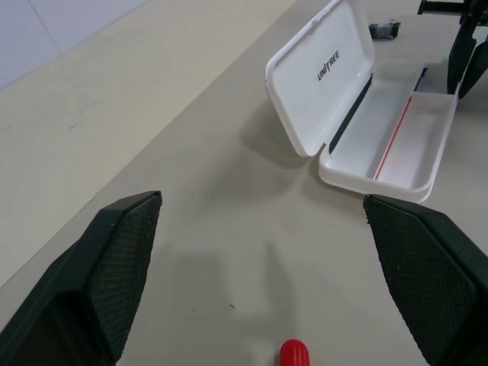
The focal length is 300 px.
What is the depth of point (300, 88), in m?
0.243
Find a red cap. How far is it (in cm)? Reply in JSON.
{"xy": [293, 352], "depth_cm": 16.0}
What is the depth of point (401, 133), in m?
0.277
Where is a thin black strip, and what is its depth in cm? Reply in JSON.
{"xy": [356, 104], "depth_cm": 30.2}
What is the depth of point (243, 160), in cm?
29.3
